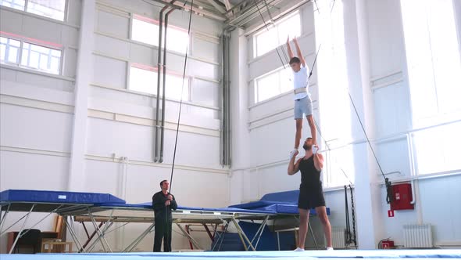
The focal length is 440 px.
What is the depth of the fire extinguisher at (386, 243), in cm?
850.0
